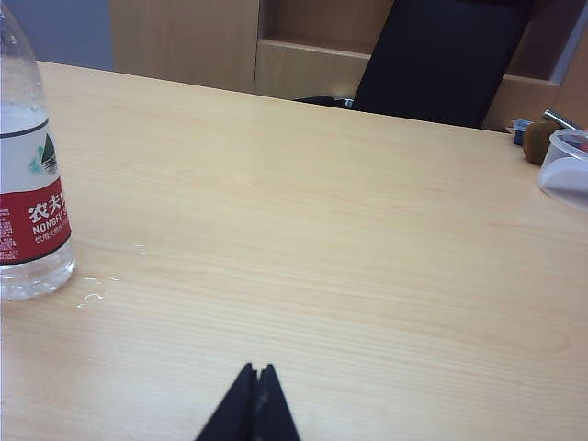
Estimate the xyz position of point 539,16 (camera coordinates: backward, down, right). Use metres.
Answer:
(-1.527, -0.739, 0.878)

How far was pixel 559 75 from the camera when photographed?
150.4 cm

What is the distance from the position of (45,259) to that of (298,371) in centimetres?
19.5

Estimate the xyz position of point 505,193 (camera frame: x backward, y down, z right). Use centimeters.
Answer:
(-61.4, -3.8, 30.2)

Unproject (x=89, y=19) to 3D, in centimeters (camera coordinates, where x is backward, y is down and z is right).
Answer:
(-176.6, -84.0, -88.3)

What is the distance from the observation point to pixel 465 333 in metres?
0.340

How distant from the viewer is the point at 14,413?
0.233 metres

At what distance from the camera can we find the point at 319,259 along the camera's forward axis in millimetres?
402

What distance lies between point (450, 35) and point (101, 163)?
3.524ft

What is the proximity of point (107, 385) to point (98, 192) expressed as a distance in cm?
26.0

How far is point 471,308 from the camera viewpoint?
370 mm

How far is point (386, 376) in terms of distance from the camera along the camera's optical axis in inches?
11.48

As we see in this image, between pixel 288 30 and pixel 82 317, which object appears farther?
pixel 288 30

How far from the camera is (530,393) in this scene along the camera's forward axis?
29.6 cm

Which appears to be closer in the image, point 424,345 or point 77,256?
point 424,345

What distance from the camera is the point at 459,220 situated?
1.700 ft

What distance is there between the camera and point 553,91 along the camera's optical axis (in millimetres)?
1498

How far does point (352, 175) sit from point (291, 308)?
0.988 feet

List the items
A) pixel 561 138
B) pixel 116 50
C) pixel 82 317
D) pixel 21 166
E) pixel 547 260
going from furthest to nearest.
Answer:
1. pixel 116 50
2. pixel 561 138
3. pixel 547 260
4. pixel 82 317
5. pixel 21 166

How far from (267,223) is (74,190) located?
211 mm

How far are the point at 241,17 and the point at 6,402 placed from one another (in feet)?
4.774

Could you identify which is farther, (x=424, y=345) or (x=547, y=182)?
(x=547, y=182)

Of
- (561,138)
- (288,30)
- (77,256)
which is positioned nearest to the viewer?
(77,256)
